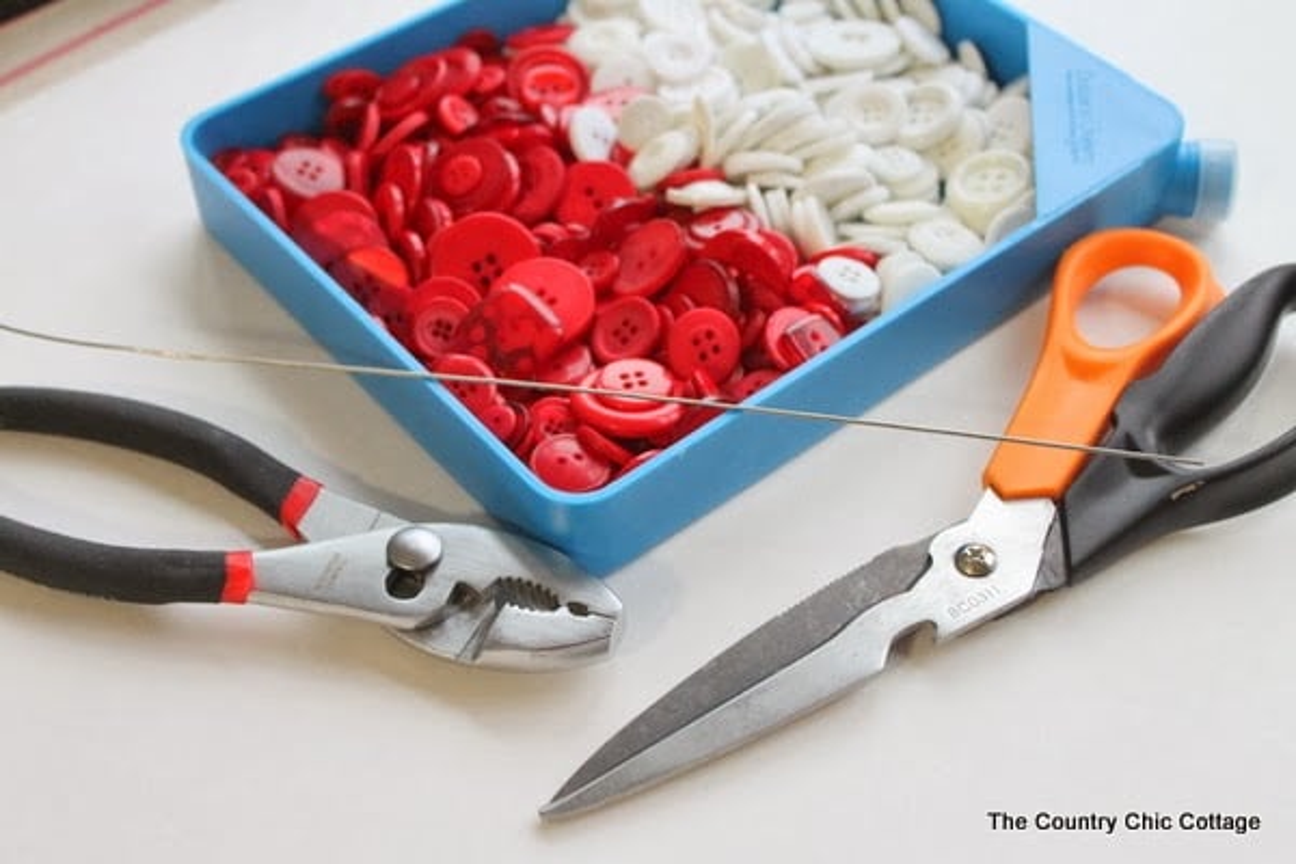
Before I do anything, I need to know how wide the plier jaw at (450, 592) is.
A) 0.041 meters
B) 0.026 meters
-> B) 0.026 meters
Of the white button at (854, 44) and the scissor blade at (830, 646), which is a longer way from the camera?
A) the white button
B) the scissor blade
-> A) the white button
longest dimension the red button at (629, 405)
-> 0.022 meters.
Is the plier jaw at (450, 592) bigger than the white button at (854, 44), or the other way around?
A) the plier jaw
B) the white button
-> A) the plier jaw
